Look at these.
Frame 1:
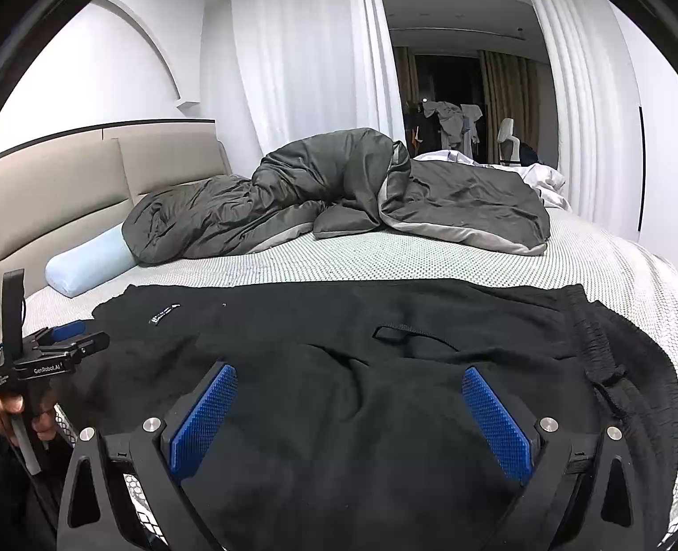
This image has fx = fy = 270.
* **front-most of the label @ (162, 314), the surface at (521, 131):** The label @ (162, 314).
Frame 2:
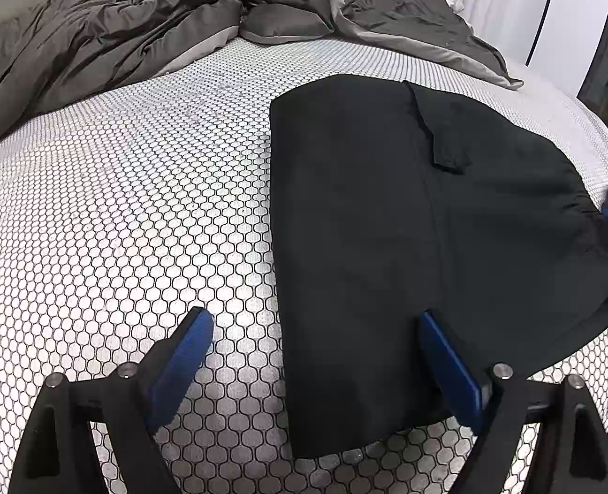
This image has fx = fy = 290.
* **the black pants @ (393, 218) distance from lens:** 0.6 feet.
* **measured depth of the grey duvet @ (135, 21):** 1.2 feet.
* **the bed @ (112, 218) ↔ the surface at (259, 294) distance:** 0.5 feet.
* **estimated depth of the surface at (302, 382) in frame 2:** 0.4 feet.
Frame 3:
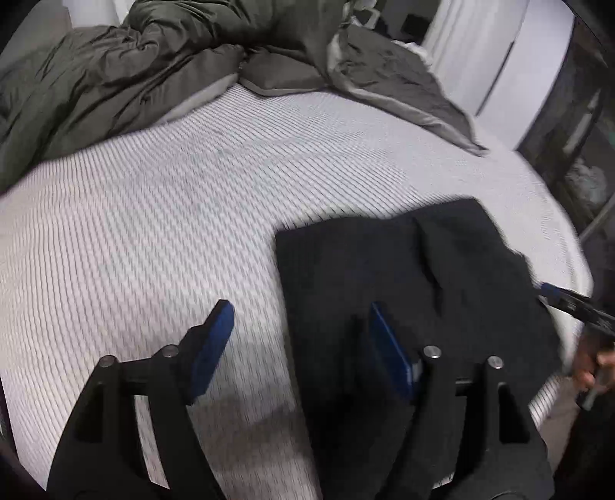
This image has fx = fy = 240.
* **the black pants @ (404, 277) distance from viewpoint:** 0.7 feet.
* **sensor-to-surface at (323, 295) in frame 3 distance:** 0.6 feet.
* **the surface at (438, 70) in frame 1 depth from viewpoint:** 10.2 feet.
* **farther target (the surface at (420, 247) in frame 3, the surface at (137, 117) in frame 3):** The surface at (137, 117) in frame 3.
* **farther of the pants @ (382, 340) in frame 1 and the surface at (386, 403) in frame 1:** The pants @ (382, 340) in frame 1.
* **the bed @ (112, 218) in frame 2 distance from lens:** 0.7 feet.
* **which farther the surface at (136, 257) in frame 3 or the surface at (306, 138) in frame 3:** The surface at (306, 138) in frame 3.
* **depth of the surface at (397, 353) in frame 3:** 0.3 feet.
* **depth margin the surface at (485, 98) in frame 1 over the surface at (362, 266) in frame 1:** 8.4 feet.
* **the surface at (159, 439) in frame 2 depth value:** 0.4 feet.
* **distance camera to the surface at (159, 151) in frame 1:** 4.5 feet.
